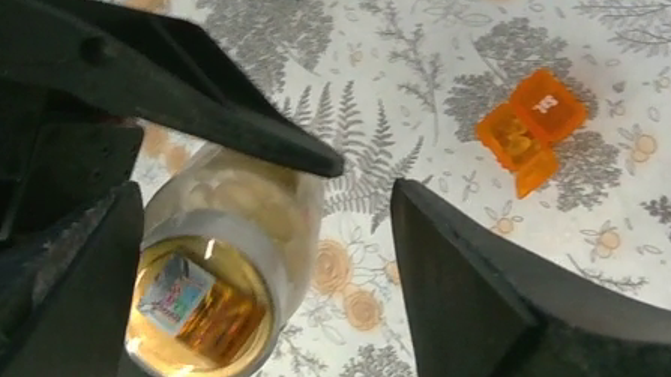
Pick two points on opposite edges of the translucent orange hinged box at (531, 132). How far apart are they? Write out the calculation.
Physical size ≈ 5.9 cm
Edge pixels: (500, 163), (571, 95)
Apparent size = √((571 - 500)² + (163 - 95)²) = 98 px
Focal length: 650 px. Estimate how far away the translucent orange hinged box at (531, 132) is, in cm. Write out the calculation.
Depth = focal length · physical size / apparent size = 650 · 5.9 / 98 = 39.1 cm
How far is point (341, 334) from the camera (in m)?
0.471
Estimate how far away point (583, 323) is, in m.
0.066
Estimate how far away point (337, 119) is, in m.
0.499
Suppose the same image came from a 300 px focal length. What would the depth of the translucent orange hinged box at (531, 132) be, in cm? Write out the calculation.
Depth = focal length · physical size / apparent size = 300 · 5.9 / 98 = 18.1 cm
